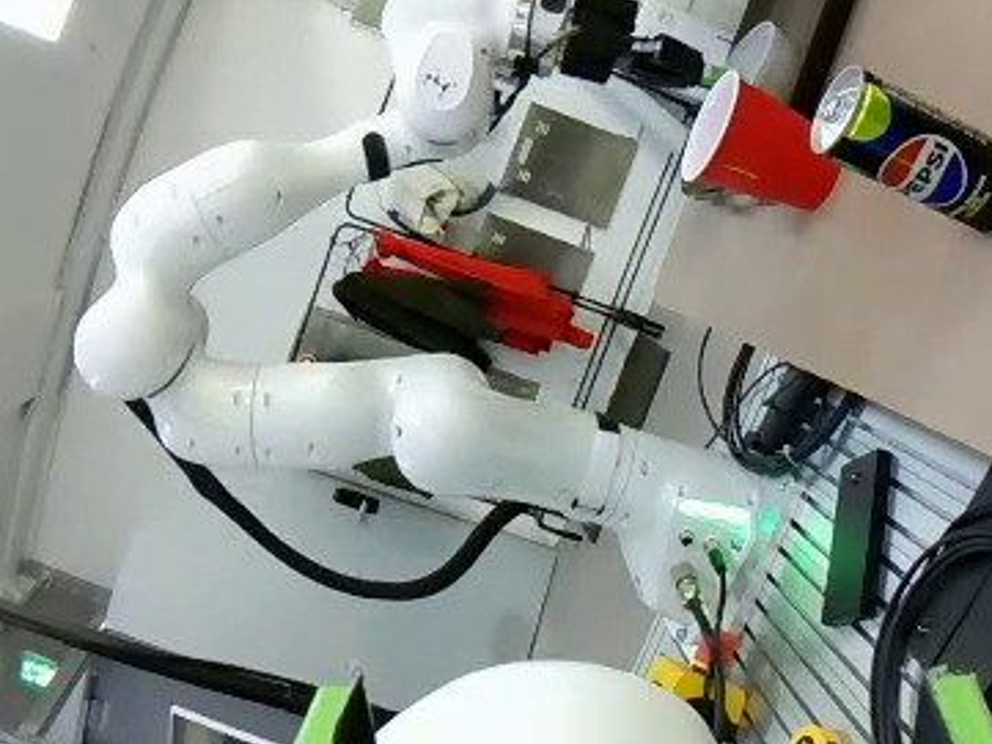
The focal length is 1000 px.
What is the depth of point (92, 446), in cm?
445.0
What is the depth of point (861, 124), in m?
0.477
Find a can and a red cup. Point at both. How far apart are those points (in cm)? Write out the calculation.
Can: at (886, 133), depth ≈ 47.8 cm
Red cup: at (746, 146), depth ≈ 75.8 cm
Offset in the image plane ≈ 7.6 cm
Depth offset = 75.8 - 47.8 = 28.0 cm
Total distance = √(offset in the image plane² + depth offset²) = √(7.6² + 28.0²) = 29.0 cm
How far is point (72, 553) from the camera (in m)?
4.519
